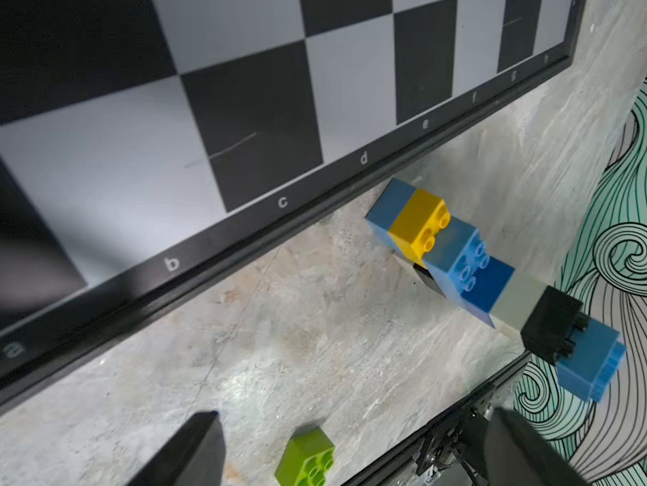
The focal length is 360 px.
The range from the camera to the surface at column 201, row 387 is 195 millimeters.
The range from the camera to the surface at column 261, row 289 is 194 millimeters.
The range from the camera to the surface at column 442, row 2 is 137 millimeters.
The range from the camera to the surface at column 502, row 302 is 206 millimeters.
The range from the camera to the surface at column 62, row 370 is 103 millimeters.
